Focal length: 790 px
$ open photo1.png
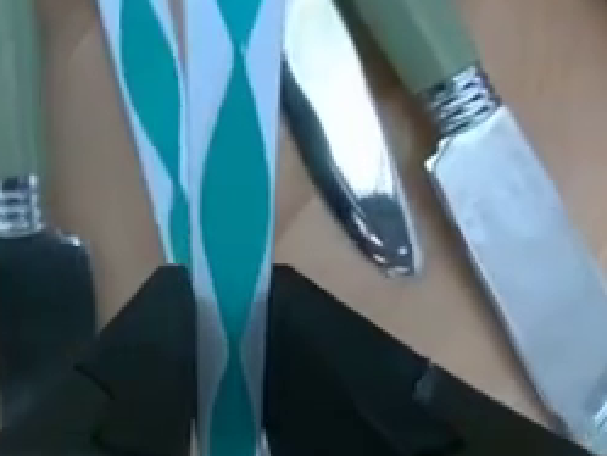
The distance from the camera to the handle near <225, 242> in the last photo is 9.0 cm.
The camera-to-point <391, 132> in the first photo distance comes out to 13.9 cm.
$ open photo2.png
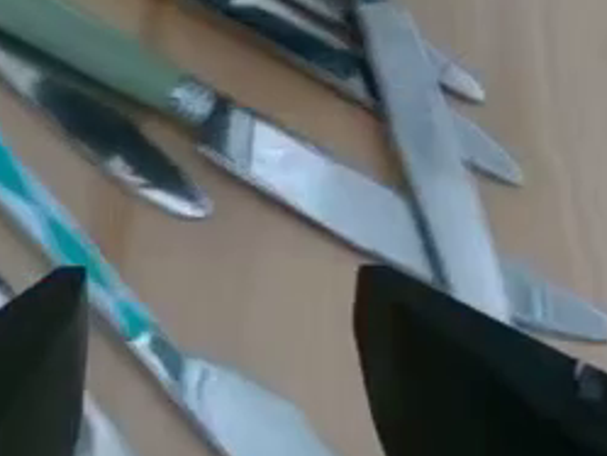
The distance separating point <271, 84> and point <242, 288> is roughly 6.0 cm.
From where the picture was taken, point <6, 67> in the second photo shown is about 17.7 cm away.
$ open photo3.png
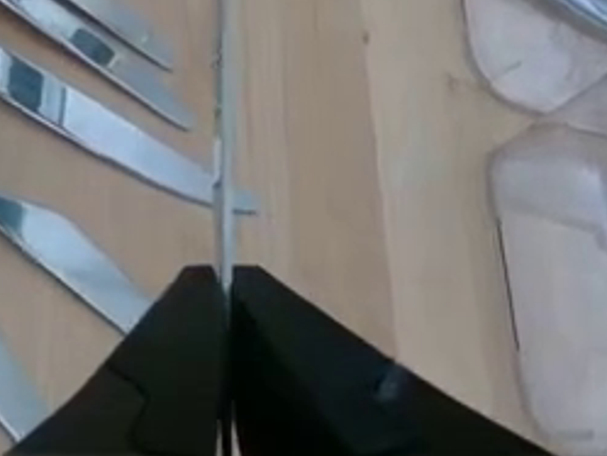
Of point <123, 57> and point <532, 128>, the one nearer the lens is point <123, 57>.
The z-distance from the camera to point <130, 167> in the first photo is 12.9 cm.
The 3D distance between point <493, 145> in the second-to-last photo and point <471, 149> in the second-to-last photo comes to 0.8 cm.
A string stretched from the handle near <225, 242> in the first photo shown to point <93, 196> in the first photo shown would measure 4.6 cm.
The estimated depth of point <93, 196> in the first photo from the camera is 12.7 cm.
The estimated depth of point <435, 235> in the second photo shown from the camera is 20.7 cm.
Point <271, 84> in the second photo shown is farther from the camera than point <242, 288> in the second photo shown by 2.9 cm.
